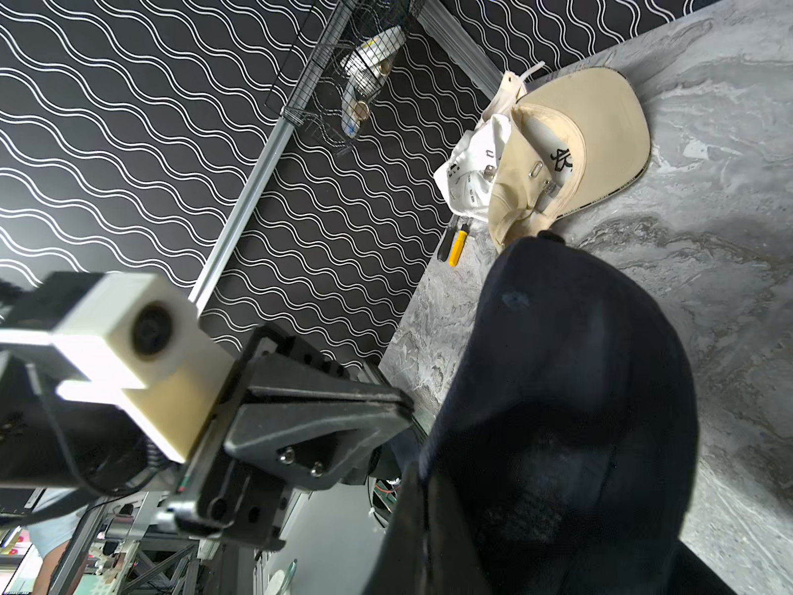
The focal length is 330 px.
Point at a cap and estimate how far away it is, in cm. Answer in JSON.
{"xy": [577, 149], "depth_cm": 48.1}
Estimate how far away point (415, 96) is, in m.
0.78
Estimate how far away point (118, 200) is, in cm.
56.3
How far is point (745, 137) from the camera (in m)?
0.36
